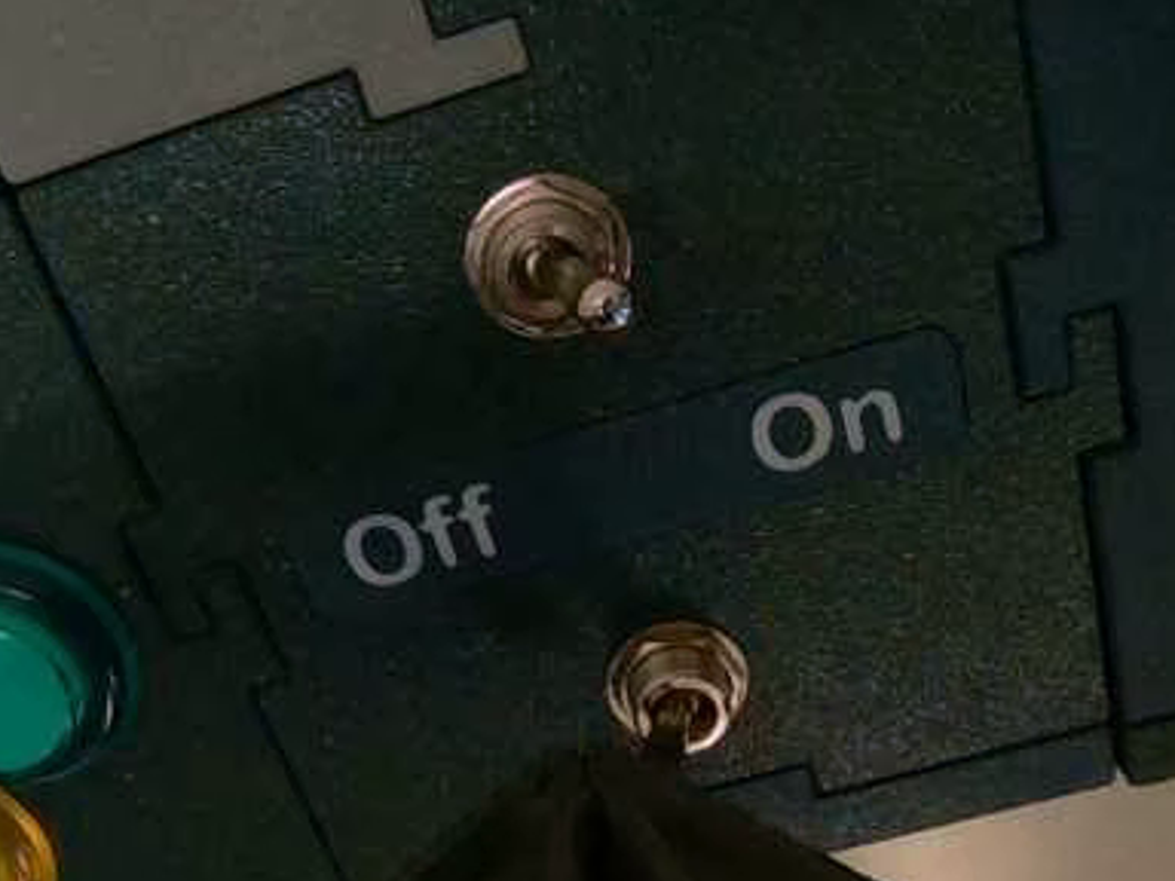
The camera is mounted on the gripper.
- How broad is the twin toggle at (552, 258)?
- 1.7 cm, roughly.
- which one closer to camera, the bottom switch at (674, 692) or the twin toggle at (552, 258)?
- I'd say the twin toggle.
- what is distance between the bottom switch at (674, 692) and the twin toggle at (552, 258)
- About 5.3 cm, straight-line.
